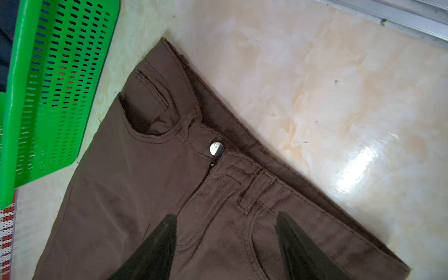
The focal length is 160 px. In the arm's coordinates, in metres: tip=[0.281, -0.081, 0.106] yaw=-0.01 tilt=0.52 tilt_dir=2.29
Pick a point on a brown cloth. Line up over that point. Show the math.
Brown cloth: pixel (145, 175)
Where the gripper would land: (253, 180)
Error right in the image: about -0.157 m
Error up in the image: about -0.012 m (measured parallel to the ground, though from here the point appears above the landing spot)
Image right, in the arm's axes = (cos(yaw), sin(yaw)) = (cos(-0.01), sin(-0.01)) = (1.000, -0.010)
Image up, in the arm's axes = (-sin(yaw), cos(yaw)) = (0.010, 1.000)
Move = error right * image right + error up * image up = -0.157 * (1.000, -0.010) + (-0.012) * (0.010, 1.000) = (-0.157, -0.010) m
Target = tip + move = (0.281, -0.081) + (-0.157, -0.010) = (0.124, -0.091) m
Distance to move = sqrt((-0.157)^2 + (-0.010)^2) = 0.157 m
Lined up before moving (within 0.02 m)? 0.157 >= 0.02, so no
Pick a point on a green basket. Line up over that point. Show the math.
Green basket: pixel (64, 30)
Where the gripper would land: (253, 180)
Error right in the image: about -0.204 m
Error up in the image: about 0.154 m
Image right, in the arm's axes = (cos(yaw), sin(yaw)) = (cos(-0.01), sin(-0.01)) = (1.000, -0.010)
Image up, in the arm's axes = (-sin(yaw), cos(yaw)) = (0.010, 1.000)
Move = error right * image right + error up * image up = -0.204 * (1.000, -0.010) + 0.154 * (0.010, 1.000) = (-0.202, 0.156) m
Target = tip + move = (0.281, -0.081) + (-0.202, 0.156) = (0.079, 0.075) m
Distance to move = sqrt((-0.202)^2 + 0.156^2) = 0.255 m
Lined up before moving (within 0.02 m)? 0.255 >= 0.02, so no
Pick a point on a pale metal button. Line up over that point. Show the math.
Pale metal button: pixel (217, 147)
Where the gripper would land: (253, 180)
Error right in the image: about -0.041 m
Error up in the image: about 0.034 m
Image right, in the arm's axes = (cos(yaw), sin(yaw)) = (cos(-0.01), sin(-0.01)) = (1.000, -0.010)
Image up, in the arm's axes = (-sin(yaw), cos(yaw)) = (0.010, 1.000)
Move = error right * image right + error up * image up = -0.041 * (1.000, -0.010) + 0.034 * (0.010, 1.000) = (-0.041, 0.034) m
Target = tip + move = (0.281, -0.081) + (-0.041, 0.034) = (0.240, -0.047) m
Distance to move = sqrt((-0.041)^2 + 0.034^2) = 0.053 m
Lined up before moving (within 0.02 m)? 0.053 >= 0.02, so no
